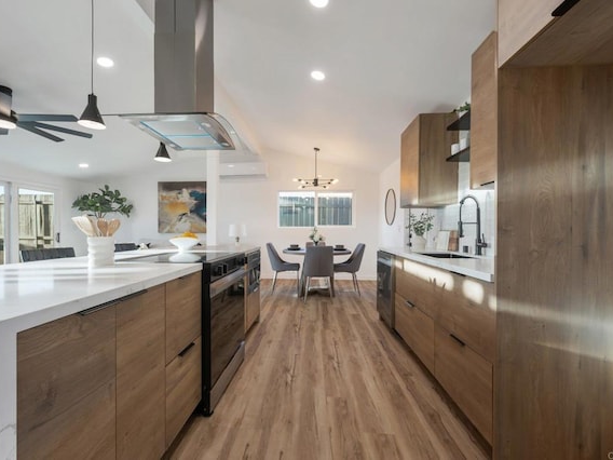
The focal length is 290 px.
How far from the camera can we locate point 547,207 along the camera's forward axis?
1.36 meters

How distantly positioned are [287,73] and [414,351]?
2.83 m

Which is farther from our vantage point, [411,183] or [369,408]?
[411,183]

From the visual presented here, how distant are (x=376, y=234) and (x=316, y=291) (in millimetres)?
2238

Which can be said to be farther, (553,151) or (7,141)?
(7,141)

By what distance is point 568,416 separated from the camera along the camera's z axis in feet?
4.37

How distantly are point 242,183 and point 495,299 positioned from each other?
19.5ft

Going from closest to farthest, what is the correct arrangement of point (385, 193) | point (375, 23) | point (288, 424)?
point (288, 424) < point (375, 23) < point (385, 193)

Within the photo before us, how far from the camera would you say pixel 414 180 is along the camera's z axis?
9.91ft

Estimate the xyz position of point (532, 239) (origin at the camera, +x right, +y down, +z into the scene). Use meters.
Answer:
(1.03, 0.04, 1.37)

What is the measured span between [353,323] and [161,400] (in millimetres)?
2554

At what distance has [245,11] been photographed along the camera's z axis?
2.13 metres

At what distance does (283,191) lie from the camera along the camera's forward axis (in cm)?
662

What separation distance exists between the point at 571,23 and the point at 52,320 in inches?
75.6

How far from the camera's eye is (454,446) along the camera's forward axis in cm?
152

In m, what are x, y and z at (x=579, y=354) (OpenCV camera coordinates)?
(1.21, 0.55, 1.33)

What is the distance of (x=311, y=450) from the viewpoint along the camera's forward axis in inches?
57.0

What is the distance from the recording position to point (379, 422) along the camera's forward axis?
167cm

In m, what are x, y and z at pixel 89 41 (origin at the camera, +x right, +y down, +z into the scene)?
(-2.02, -1.75, 2.61)

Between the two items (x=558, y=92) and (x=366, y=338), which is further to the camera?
(x=366, y=338)

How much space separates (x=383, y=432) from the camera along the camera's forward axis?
5.24ft

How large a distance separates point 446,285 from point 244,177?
5.46 meters

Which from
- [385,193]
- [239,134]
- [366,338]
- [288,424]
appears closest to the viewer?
[288,424]
